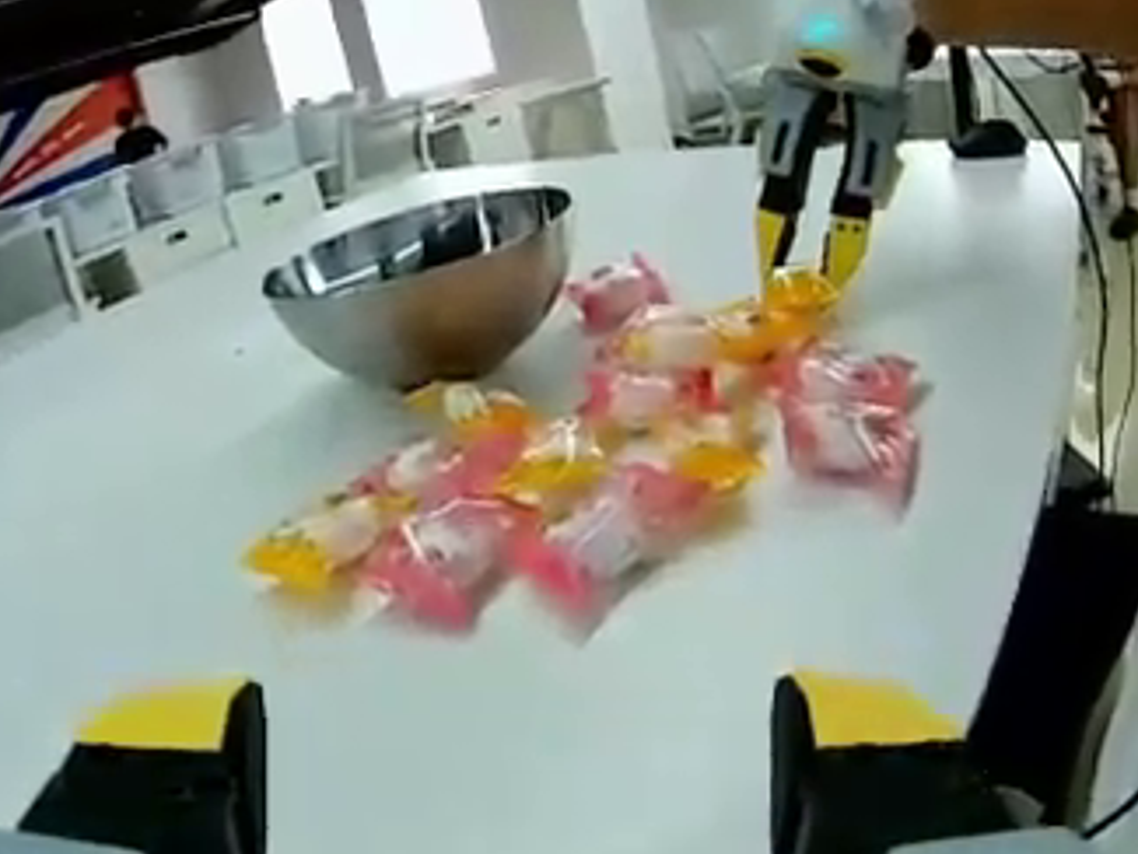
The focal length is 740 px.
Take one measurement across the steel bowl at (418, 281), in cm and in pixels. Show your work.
Actual size ≈ 15.6 cm
Edge pixels: (288, 325), (565, 266)
Size in the image = √((565 − 288)² + (325 − 266)²) = 283 px
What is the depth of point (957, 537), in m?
0.22
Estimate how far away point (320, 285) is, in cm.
48.3
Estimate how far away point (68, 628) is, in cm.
28.5
